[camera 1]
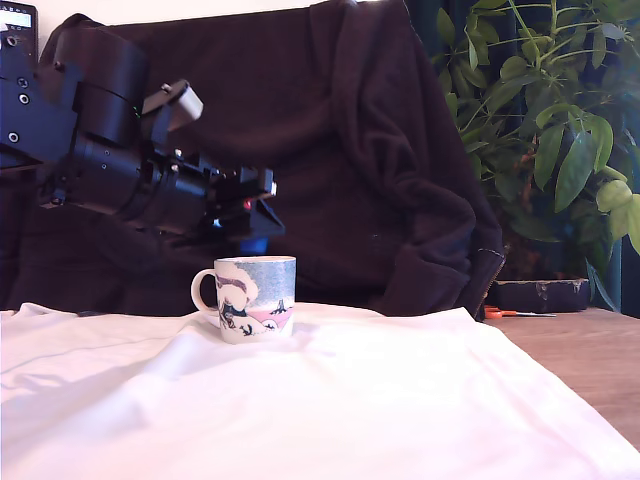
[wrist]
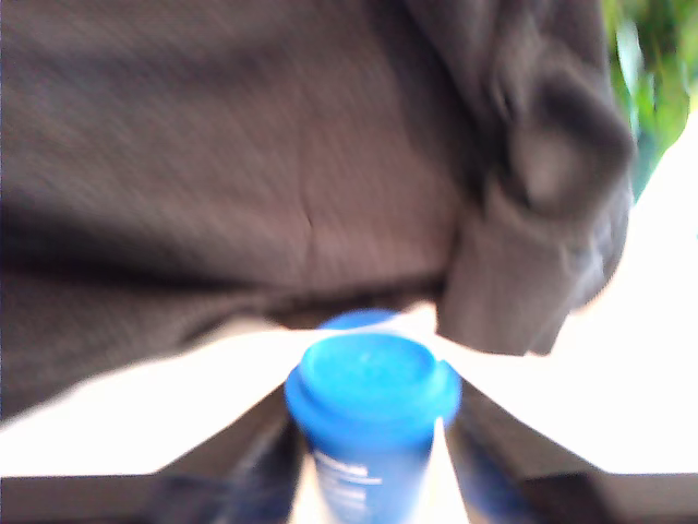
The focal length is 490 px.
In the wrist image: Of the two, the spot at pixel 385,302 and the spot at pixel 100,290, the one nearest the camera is the spot at pixel 100,290.
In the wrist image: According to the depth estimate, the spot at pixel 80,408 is 0.24 meters from the camera.
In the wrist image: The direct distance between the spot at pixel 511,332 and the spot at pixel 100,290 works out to 0.22 meters.
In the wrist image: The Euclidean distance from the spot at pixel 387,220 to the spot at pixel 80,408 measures 0.18 meters.
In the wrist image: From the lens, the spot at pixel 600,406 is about 0.29 meters away.
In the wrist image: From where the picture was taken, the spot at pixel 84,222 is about 0.21 meters away.
